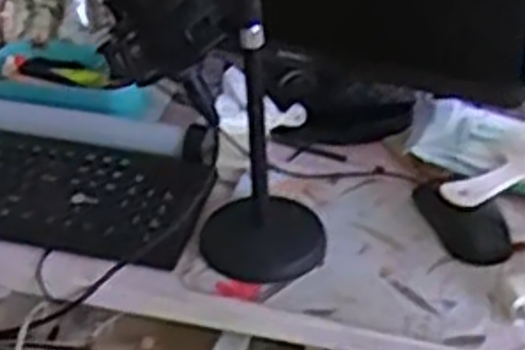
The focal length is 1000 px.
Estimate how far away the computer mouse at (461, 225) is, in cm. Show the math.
Edge pixels: (435, 180), (495, 265)
Physical span ≈ 9.4 cm
Apparent span = √((495 - 435)² + (265 - 180)²) = 104 px
Depth = focal length · physical span / apparent span = 1000 · 9.4 / 104 = 90.4 cm
